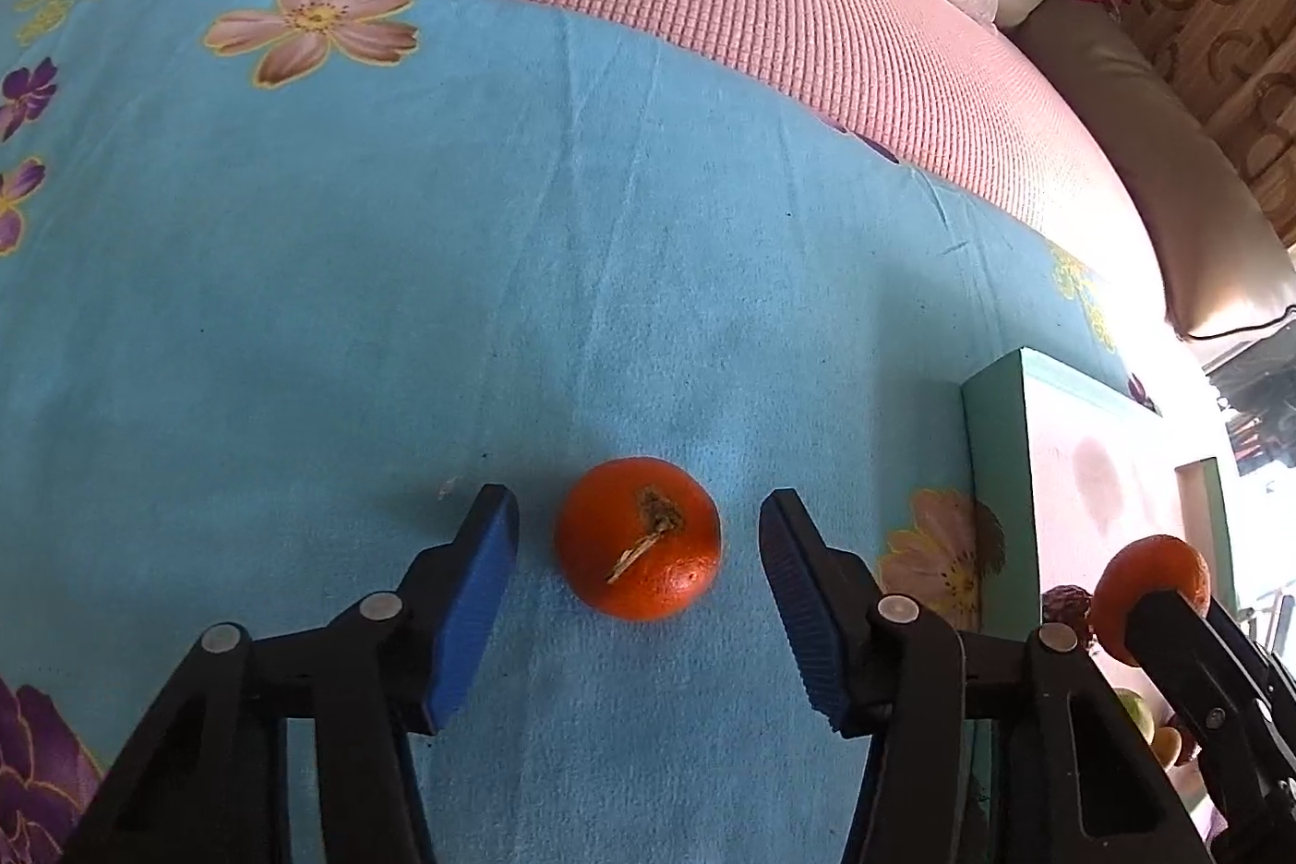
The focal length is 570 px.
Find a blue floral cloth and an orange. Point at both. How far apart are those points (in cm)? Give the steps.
Blue floral cloth: pixel (257, 258), depth ≈ 12.4 cm
Orange: pixel (636, 537), depth ≈ 10.4 cm
Offset across the image ≈ 11.6 cm
Depth offset = 12.4 - 10.4 = 2.0 cm
Distance = √(offset across the image² + depth offset²) = √(11.6² + 2.0²) = 11.8 cm
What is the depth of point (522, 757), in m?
0.096
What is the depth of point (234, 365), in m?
0.111
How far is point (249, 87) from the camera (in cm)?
14.4
